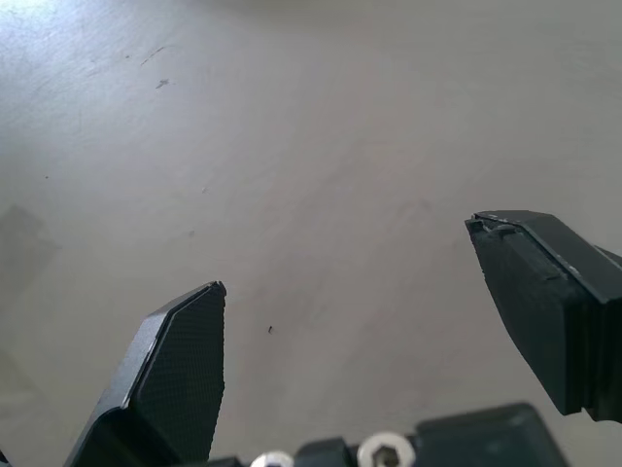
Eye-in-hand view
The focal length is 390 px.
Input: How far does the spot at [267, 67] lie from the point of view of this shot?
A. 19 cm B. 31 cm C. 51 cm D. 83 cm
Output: A.
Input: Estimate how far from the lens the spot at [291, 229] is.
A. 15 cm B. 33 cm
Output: A.
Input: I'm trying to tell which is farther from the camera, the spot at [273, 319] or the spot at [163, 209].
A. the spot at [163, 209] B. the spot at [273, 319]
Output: A.
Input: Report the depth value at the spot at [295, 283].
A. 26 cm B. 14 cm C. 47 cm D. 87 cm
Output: B.
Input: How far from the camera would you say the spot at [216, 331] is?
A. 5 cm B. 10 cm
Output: B.
